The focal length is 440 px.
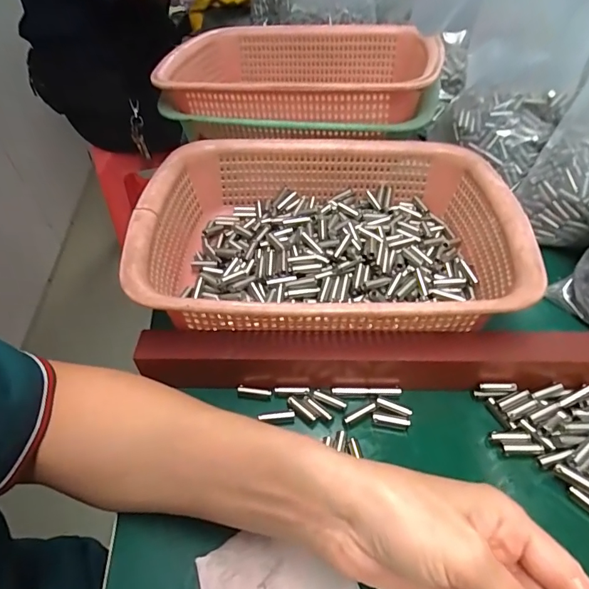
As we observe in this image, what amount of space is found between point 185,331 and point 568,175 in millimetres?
346

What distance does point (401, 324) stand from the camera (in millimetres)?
309

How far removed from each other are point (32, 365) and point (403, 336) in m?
0.234

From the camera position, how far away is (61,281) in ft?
4.997

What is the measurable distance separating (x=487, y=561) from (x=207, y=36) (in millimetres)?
592

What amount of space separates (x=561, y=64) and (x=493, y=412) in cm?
32.4

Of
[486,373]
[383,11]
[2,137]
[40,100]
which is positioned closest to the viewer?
[486,373]

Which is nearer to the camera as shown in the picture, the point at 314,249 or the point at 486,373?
the point at 486,373

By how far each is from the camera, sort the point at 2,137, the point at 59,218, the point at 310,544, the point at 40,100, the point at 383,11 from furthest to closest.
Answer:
the point at 59,218 → the point at 2,137 → the point at 40,100 → the point at 383,11 → the point at 310,544

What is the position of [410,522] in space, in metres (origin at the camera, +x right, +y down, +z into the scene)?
(0.048, 0.094, 0.182)

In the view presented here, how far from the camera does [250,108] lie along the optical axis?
44.0cm

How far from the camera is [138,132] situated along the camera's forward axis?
1055 mm

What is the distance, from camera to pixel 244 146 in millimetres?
422

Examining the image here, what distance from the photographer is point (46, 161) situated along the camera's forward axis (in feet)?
4.089

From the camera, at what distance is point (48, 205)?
1393mm

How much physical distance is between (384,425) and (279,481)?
112mm

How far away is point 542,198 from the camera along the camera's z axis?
40.4cm

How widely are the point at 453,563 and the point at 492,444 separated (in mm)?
132

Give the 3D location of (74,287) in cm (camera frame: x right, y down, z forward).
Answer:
(-76.9, -2.5, 153.9)

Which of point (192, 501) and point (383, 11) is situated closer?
point (192, 501)

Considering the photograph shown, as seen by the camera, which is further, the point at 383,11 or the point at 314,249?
the point at 383,11

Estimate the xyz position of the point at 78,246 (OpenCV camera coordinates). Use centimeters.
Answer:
(-73.1, -16.2, 148.7)

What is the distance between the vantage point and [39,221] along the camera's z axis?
1432 millimetres
